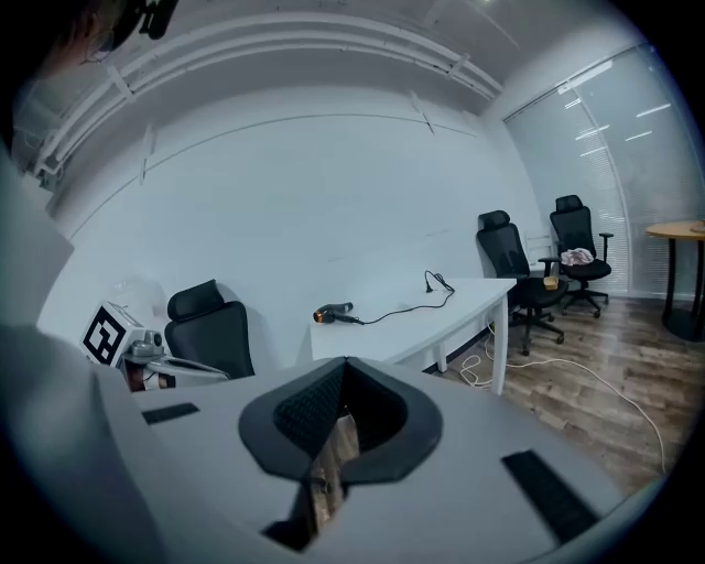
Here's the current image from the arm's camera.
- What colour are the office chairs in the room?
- The office chairs are black.
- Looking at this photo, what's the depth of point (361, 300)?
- 1014 mm
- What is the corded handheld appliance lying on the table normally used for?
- Drying hair
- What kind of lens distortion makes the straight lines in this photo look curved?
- Fisheye (barrel) distortion
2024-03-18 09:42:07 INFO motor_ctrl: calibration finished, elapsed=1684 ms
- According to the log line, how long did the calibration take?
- 1684 ms
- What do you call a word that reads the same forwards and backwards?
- A palindrome
